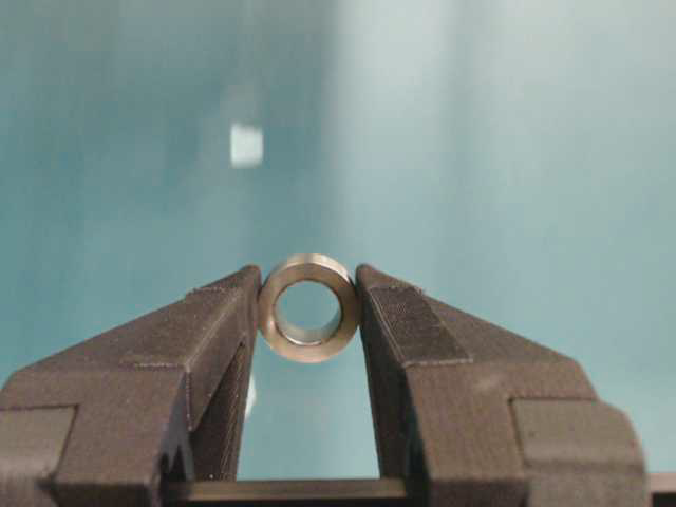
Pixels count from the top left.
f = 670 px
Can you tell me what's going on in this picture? A dark two-fingered gripper holds a small metallic ring above a smooth, pale blue-green surface with soft reflections.
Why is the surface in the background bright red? It isn't red; the background surface is a pale blue-green.
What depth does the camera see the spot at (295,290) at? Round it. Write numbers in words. Ten inches.
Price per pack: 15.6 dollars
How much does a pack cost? A pack costs 15.6 dollars.
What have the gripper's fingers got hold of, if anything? A small metallic ring
